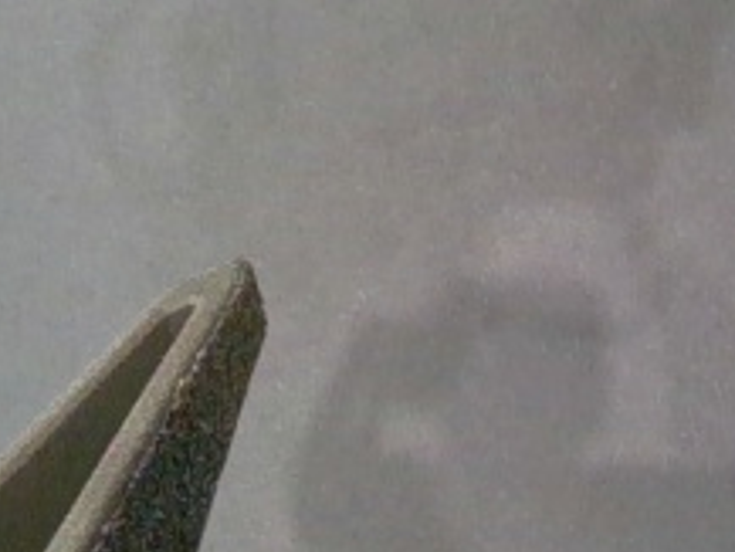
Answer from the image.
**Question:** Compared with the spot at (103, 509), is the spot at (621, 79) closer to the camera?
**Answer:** No.

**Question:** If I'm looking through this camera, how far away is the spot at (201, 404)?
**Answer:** 11.0 cm.

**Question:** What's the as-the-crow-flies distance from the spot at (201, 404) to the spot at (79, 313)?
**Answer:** 19.6 cm.

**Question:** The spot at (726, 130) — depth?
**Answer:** 27.9 cm.

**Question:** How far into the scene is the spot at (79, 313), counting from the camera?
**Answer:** 29.9 cm.

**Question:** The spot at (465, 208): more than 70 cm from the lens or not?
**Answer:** No.

